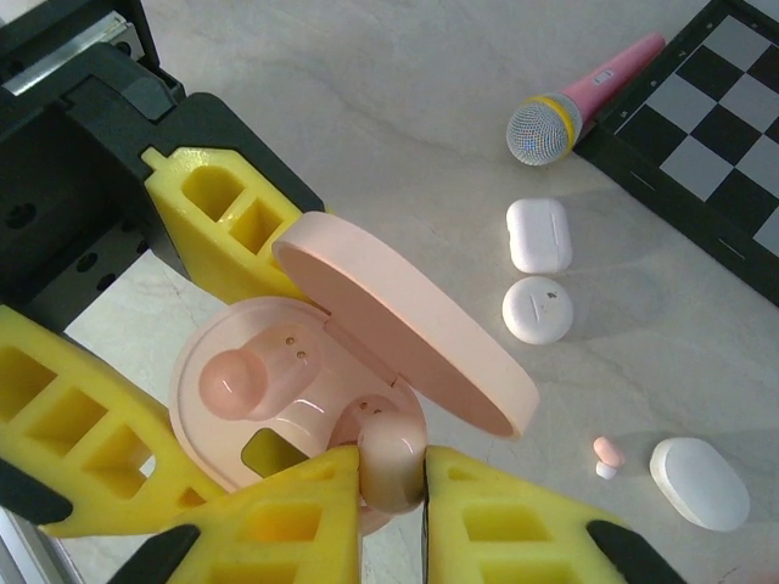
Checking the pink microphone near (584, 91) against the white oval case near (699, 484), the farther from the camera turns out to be the pink microphone.
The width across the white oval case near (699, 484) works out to 4.4 cm.
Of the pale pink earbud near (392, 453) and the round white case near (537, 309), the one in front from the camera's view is the pale pink earbud.
